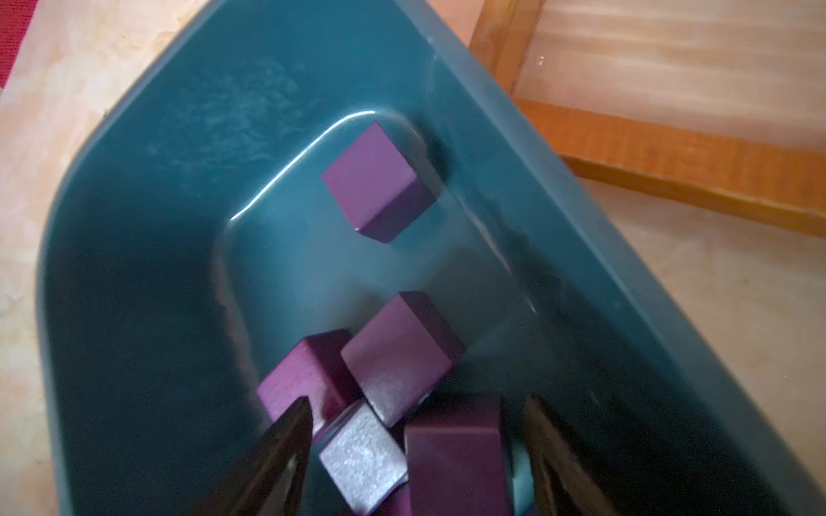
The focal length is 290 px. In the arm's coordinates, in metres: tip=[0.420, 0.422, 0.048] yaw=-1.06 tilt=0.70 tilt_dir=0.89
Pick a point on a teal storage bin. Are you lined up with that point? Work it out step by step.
Teal storage bin: pixel (134, 268)
Going straight down, the gripper lands at: (416, 414)
Gap right in the picture: about -0.129 m
Gap up in the picture: about 0.047 m
Picture right, in the arm's axes = (cos(yaw), sin(yaw)) = (cos(-1.06), sin(-1.06)) = (0.489, -0.872)
Picture up, in the arm's axes = (-sin(yaw), cos(yaw)) = (0.872, 0.489)
Move = gap right * picture right + gap up * picture up = -0.129 * (0.489, -0.872) + 0.047 * (0.872, 0.489) = (-0.022, 0.135) m
Goal = tip + move = (0.420, 0.422) + (-0.022, 0.135) = (0.398, 0.557) m
Length of the move = sqrt((-0.022)^2 + 0.135^2) = 0.137 m
Lined up (within 0.02 m)? 0.137 >= 0.02, so no
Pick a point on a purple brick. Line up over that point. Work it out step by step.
Purple brick: pixel (456, 460)
Going straight down, the gripper lands at: (416, 414)
Gap right in the picture: about 0.014 m
Gap up in the picture: about -0.009 m
Picture right, in the arm's axes = (cos(yaw), sin(yaw)) = (cos(-1.06), sin(-1.06)) = (0.489, -0.872)
Picture up, in the arm's axes = (-sin(yaw), cos(yaw)) = (0.872, 0.489)
Move = gap right * picture right + gap up * picture up = 0.014 * (0.489, -0.872) + (-0.009) * (0.872, 0.489) = (-0.001, -0.017) m
Goal = tip + move = (0.420, 0.422) + (-0.001, -0.017) = (0.419, 0.405) m
Length of the move = sqrt((-0.001)^2 + (-0.017)^2) = 0.017 m
Lined up before the move (within 0.02 m)? 0.017 < 0.02, so yes
